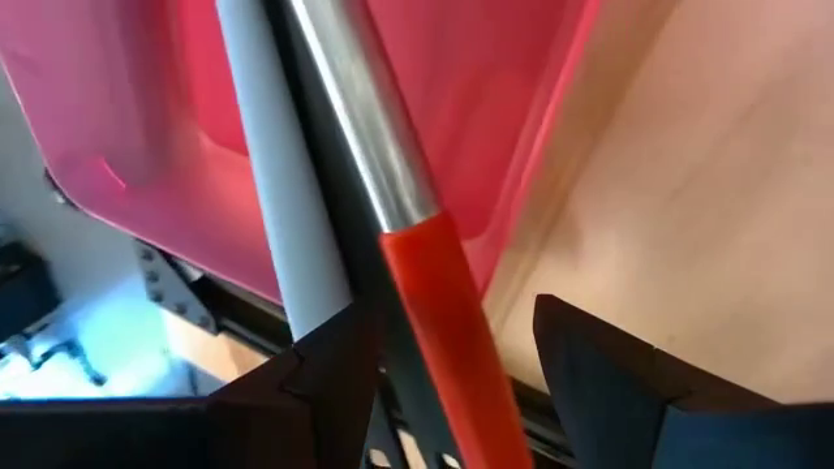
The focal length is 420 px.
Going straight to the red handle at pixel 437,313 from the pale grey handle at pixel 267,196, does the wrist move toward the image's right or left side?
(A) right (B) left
(A)
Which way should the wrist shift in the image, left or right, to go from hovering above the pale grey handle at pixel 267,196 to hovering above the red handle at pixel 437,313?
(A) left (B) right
(B)
